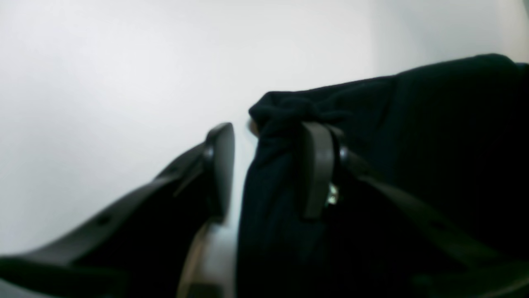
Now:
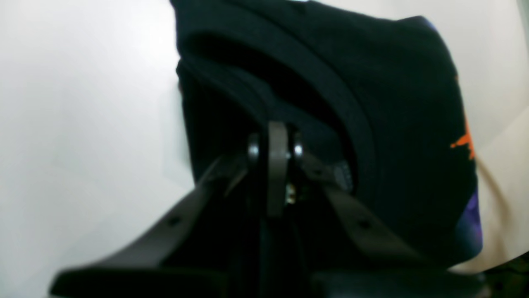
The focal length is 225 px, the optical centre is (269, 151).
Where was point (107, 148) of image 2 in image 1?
out of view
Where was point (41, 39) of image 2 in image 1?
out of view
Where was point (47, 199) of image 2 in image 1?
out of view
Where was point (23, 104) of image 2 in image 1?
out of view
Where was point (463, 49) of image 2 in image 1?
[487, 32]
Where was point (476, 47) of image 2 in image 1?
[500, 24]
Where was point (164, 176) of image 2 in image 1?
out of view
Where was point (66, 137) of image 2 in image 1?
out of view
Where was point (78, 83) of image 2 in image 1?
out of view
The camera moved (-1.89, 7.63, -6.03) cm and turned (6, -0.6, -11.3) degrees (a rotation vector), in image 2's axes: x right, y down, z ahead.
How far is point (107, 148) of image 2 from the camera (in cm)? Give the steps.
In image 1: out of view, so can't triangulate
Depth by eye ≈ 13.4 cm
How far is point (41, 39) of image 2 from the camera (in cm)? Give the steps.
In image 1: out of view, so can't triangulate
Depth by eye ≈ 11.9 cm
